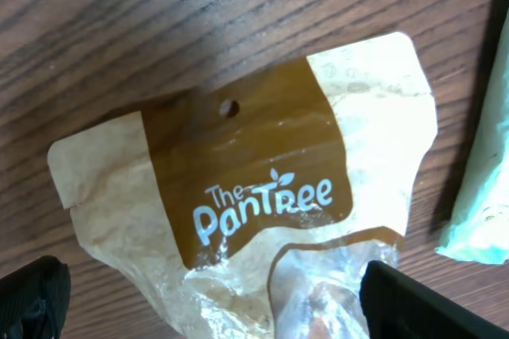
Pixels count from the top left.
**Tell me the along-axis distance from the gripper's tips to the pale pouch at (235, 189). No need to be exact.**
It's 0.03m.

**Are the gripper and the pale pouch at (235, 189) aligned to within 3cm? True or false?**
True

